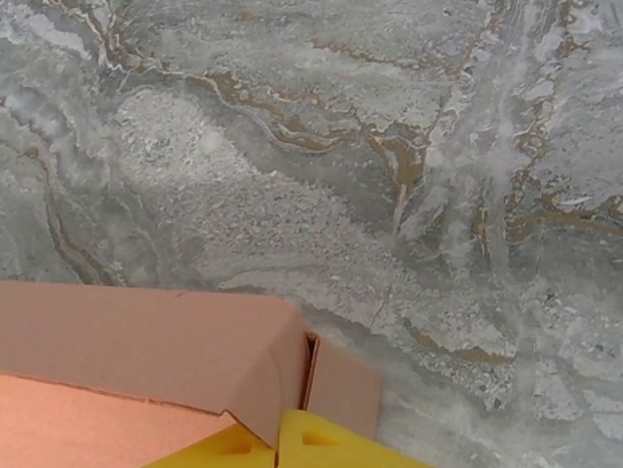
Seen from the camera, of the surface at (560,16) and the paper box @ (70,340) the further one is the surface at (560,16).
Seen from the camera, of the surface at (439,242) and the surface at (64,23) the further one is the surface at (64,23).
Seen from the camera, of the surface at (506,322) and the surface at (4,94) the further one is the surface at (4,94).
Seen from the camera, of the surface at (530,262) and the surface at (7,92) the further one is the surface at (7,92).
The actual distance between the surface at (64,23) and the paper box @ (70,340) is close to 10.9 in.
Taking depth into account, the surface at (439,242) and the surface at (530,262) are 1.3 in apart.
